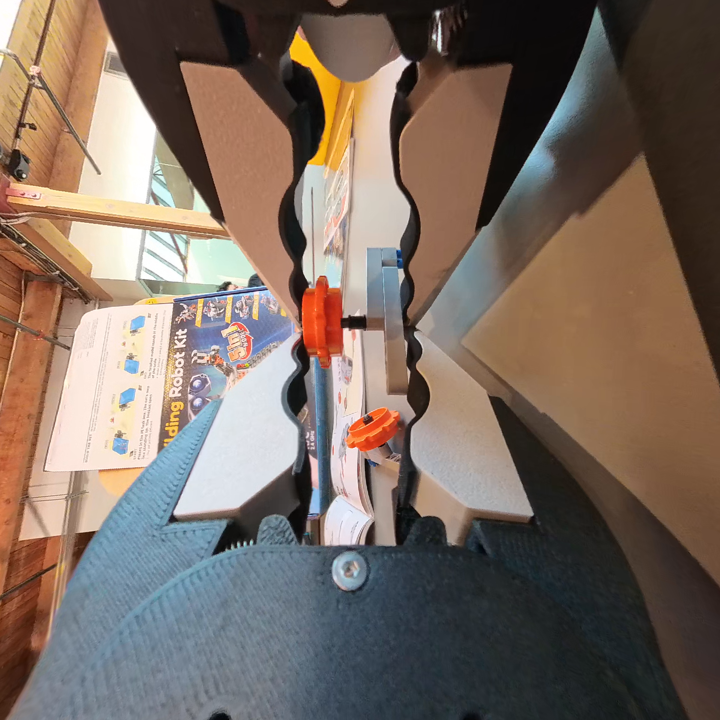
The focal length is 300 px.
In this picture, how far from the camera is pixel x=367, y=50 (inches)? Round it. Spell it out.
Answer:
Three inches.
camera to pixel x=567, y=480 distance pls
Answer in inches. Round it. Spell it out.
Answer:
Three inches.
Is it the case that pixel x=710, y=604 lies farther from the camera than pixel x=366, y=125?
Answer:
No.
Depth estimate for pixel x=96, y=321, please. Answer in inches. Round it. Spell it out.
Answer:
Twenty-two inches.
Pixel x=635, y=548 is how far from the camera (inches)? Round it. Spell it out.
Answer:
Three inches.
